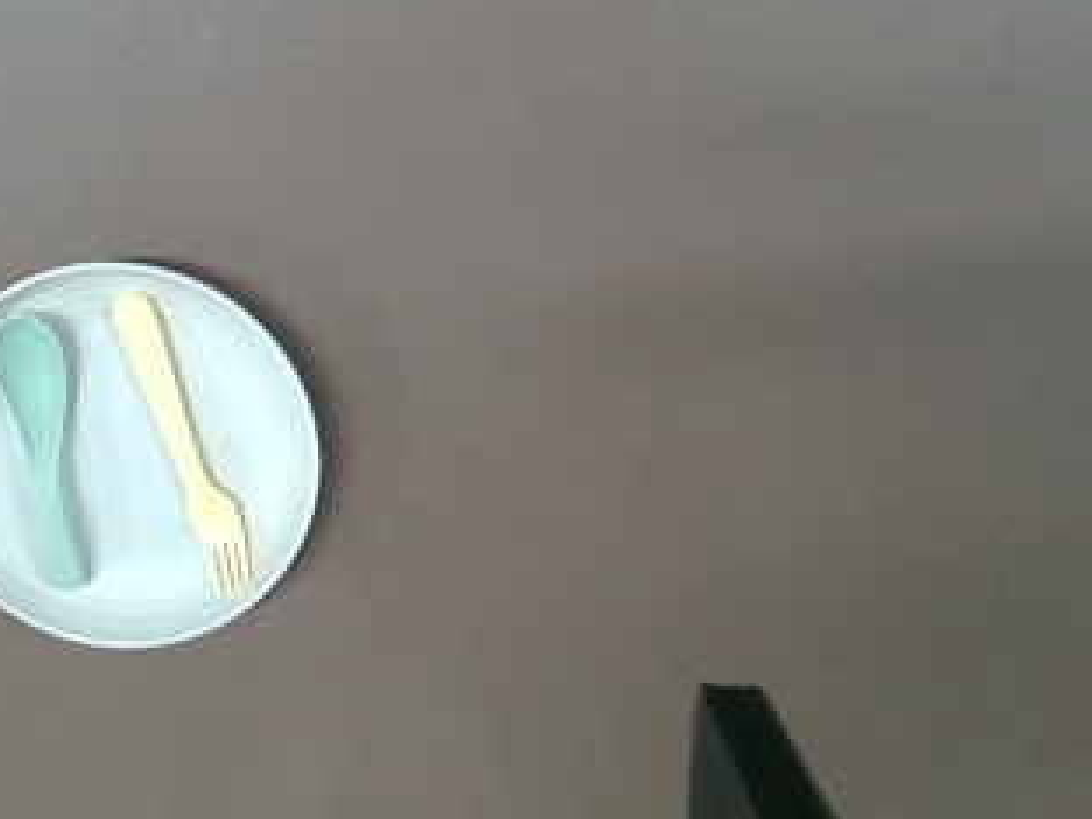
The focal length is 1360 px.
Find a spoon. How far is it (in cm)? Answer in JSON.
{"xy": [47, 435], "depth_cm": 67.5}
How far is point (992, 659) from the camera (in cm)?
69.6
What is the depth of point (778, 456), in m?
0.680
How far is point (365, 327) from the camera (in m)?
0.674
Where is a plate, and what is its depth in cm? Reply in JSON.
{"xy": [120, 449], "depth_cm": 68.5}
